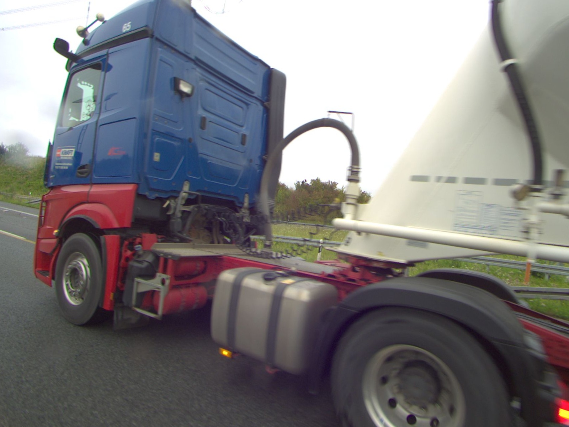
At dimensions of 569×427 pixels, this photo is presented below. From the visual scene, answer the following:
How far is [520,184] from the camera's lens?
2.39m

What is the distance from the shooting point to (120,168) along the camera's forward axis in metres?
3.84

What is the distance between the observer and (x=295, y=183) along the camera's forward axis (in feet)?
14.0

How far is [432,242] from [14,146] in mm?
89590

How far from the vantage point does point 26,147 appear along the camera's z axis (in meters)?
70.8

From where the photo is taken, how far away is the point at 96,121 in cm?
493

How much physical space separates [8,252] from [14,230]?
467cm

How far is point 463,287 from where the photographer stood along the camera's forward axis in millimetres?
3460

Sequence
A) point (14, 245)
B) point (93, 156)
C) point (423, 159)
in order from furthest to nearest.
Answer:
point (14, 245) > point (93, 156) > point (423, 159)

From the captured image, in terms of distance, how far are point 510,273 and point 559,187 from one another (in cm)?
73

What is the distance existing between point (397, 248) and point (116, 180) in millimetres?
2989

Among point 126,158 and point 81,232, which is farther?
point 81,232

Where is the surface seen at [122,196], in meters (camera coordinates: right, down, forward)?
(-1.71, -0.17, 3.80)

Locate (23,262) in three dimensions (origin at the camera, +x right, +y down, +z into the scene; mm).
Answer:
(-5214, 947, 7257)

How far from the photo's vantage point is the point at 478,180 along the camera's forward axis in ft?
8.34

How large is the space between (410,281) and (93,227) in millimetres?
3630

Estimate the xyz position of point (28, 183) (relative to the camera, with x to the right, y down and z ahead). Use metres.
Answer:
(-38.27, -4.36, 54.70)

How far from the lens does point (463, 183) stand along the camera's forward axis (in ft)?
8.55

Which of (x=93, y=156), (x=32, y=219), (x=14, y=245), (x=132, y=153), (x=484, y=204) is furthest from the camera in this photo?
(x=32, y=219)

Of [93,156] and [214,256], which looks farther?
[93,156]

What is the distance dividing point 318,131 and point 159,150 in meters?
1.72

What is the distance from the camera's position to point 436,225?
2784 millimetres

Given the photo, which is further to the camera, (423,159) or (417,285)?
(417,285)
